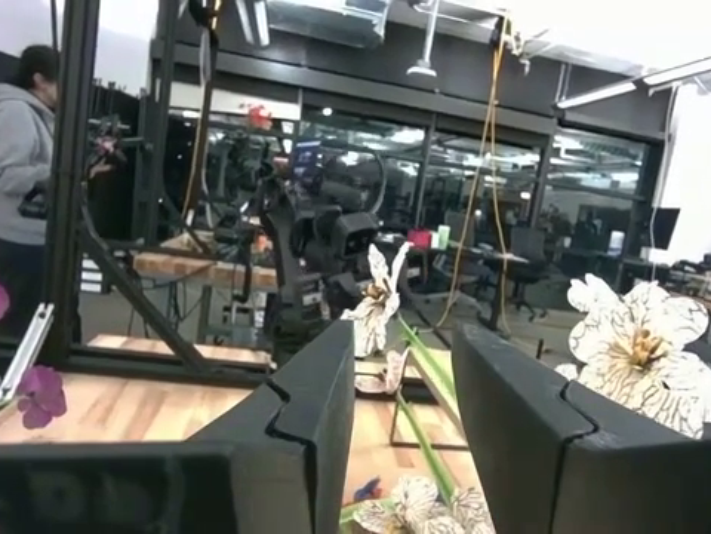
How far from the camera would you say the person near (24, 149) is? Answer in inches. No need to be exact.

about 68 in

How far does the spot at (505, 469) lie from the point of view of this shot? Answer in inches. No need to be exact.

about 3 in

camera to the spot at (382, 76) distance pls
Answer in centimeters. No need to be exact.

about 488 cm

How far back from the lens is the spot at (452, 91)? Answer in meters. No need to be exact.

about 4.96 m

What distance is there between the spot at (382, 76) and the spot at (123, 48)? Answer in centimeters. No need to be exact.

about 240 cm

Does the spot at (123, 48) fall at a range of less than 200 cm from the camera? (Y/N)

N

